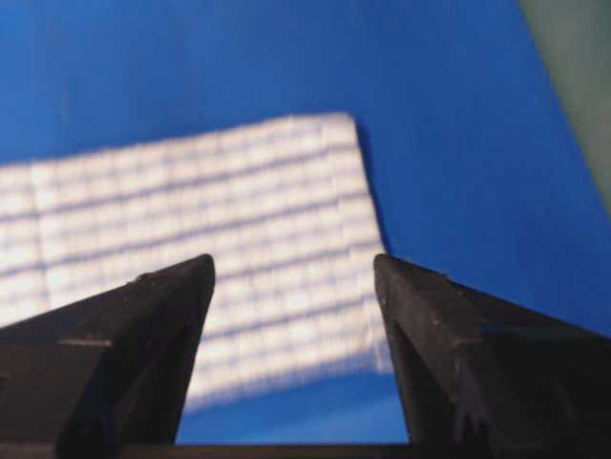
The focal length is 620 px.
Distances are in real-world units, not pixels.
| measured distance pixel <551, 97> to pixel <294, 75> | 142mm |
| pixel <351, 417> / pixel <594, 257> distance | 147mm |
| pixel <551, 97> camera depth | 341mm |
